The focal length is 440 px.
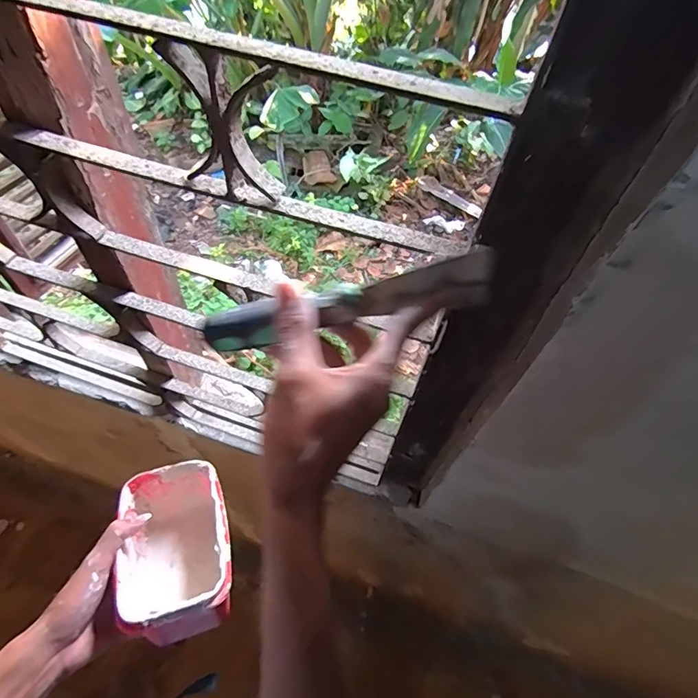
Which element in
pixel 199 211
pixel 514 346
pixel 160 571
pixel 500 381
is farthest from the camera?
pixel 199 211

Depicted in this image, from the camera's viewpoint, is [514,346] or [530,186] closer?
[530,186]

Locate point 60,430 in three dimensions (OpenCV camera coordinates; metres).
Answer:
(-0.977, 0.276, 1.486)

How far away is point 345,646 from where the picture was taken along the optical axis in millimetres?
1329

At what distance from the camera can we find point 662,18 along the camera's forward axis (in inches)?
7.43

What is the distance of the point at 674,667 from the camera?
4.139 feet

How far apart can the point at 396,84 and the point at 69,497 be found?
182.1 centimetres

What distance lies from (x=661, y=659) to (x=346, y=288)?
5.425 feet

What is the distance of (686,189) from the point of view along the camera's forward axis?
210mm

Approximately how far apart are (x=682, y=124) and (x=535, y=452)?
12.09 inches

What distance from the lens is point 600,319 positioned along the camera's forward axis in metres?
0.285

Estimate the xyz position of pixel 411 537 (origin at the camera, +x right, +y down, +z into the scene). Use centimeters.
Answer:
(12.2, 36.7, 85.3)

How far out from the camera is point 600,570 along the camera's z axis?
636 millimetres

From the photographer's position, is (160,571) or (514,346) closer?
(514,346)

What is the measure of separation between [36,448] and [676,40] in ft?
6.066

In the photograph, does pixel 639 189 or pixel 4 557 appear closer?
pixel 639 189

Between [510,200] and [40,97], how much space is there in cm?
37.8

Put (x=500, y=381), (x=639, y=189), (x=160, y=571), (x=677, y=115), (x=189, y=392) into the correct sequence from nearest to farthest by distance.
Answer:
(x=677, y=115) < (x=639, y=189) < (x=500, y=381) < (x=160, y=571) < (x=189, y=392)

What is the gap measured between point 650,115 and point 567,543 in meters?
0.574

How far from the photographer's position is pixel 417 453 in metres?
0.610

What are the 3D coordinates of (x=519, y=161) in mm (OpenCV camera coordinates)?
(96, -106, 249)

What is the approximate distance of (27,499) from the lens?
1.556 metres

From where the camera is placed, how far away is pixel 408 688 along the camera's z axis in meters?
1.307
